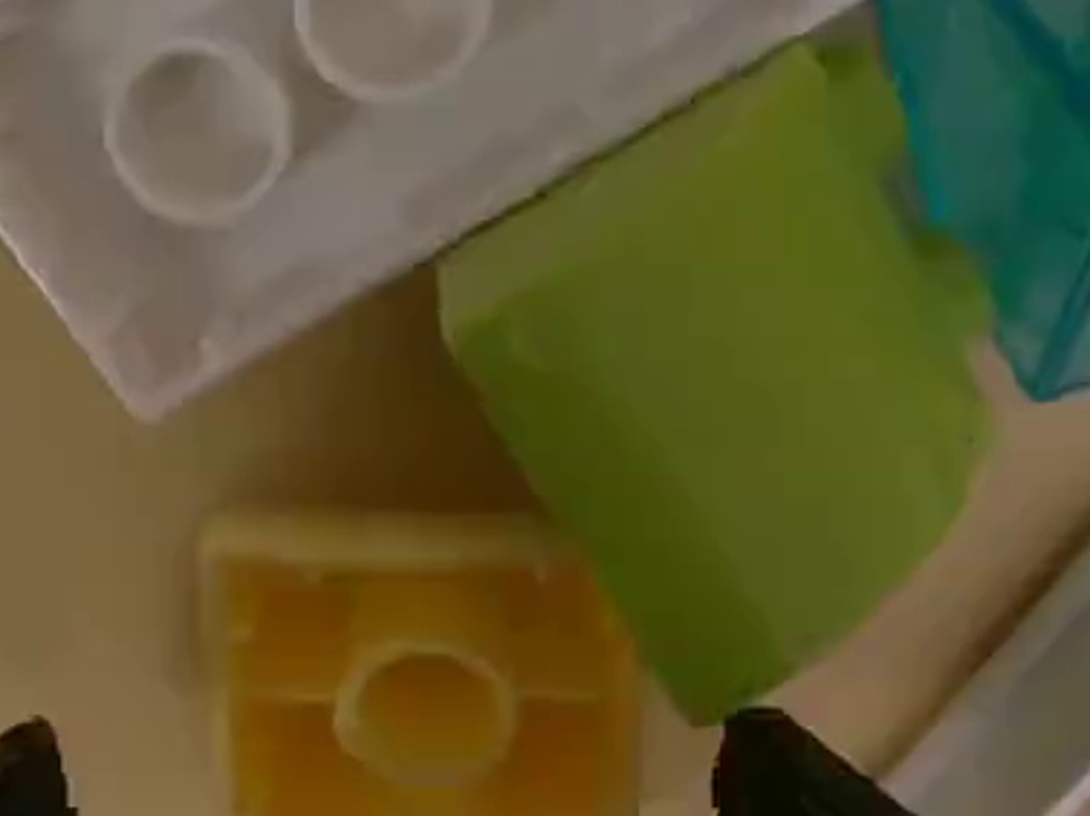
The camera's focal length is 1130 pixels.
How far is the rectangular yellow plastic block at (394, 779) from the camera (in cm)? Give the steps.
Physical size ~ 3.3 cm
Edges: (226, 779), (637, 779)
Size in the image = 637 - 226 = 411 px
Distance = focal length * physical size / size in the image = 1130 * 3.3 / 411 = 9.1 cm
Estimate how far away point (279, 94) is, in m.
0.079
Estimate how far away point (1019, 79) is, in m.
0.074
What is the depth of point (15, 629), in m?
0.109
